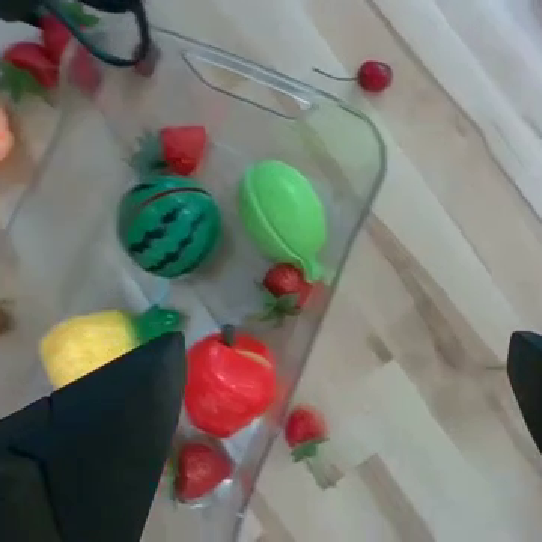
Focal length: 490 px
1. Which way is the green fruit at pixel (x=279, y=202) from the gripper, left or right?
left
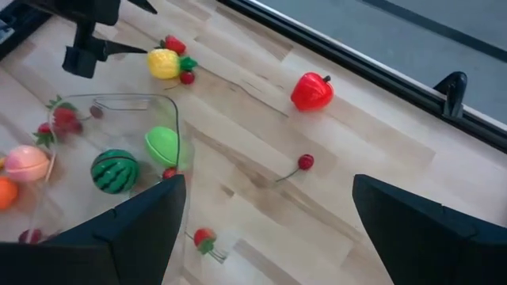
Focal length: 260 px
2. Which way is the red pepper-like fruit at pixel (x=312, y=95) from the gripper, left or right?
right
